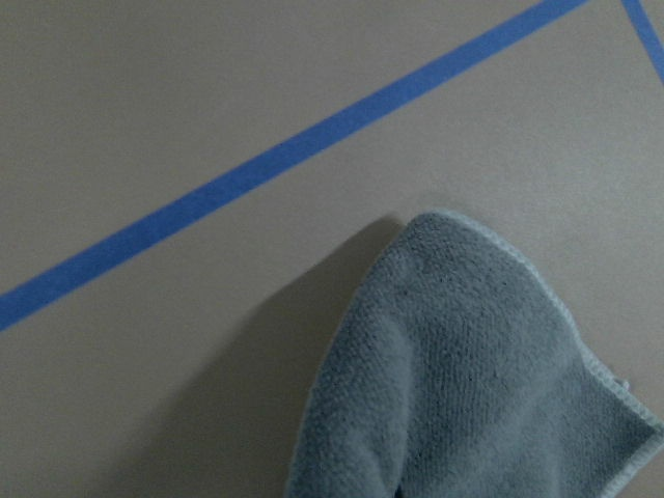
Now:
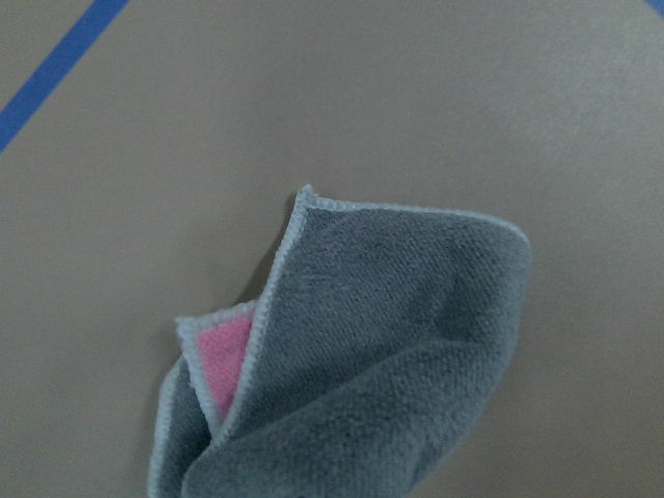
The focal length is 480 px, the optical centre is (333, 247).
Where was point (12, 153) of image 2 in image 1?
[169, 248]
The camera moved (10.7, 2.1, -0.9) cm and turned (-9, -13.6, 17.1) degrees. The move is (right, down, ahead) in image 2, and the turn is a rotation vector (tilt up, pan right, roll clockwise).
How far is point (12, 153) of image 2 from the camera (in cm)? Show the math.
Same point in image 1: (169, 248)
Lens distortion: small
Without the rotation = (169, 248) rotated by (9, 13.6, -17.1) degrees = (283, 204)
Shift in x = 283 - 12 = 271 px
Pixels from centre = 283 - 333 = -50 px
Depth = (focal length * move right - pixels from centre * move ahead) / shift = (480 * 10.7 - (-50) * (-0.9)) / 271 = (5136 - 45) / 271 = 5091 / 271 = 18.8 cm
